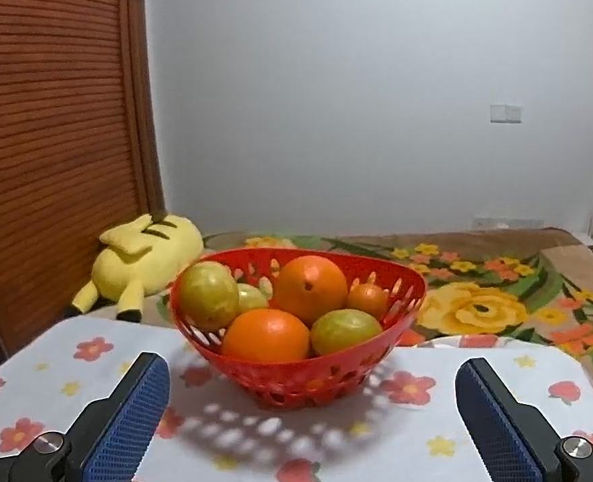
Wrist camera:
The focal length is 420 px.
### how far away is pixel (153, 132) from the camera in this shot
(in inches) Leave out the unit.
92.0

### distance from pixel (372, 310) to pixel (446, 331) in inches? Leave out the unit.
24.3

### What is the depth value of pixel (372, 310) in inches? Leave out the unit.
15.9

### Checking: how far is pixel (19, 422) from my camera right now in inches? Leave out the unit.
13.0

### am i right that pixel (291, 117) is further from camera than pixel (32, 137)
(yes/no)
yes

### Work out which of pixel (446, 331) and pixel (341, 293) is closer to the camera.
pixel (341, 293)

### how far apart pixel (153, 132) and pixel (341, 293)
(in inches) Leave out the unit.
88.2

